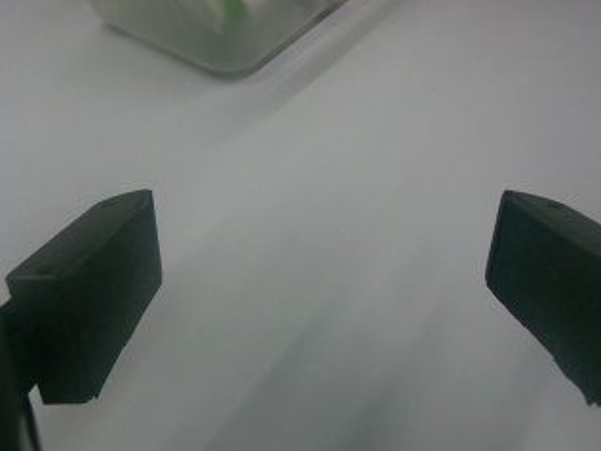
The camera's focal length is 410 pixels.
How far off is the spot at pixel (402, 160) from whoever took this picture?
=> 18.6cm
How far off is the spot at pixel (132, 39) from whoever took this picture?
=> 25.5cm
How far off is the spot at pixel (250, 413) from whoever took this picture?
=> 12.6cm
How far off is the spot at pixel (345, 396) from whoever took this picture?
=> 12.8cm
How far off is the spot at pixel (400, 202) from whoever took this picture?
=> 17.2cm
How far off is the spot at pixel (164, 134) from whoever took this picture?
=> 20.2cm
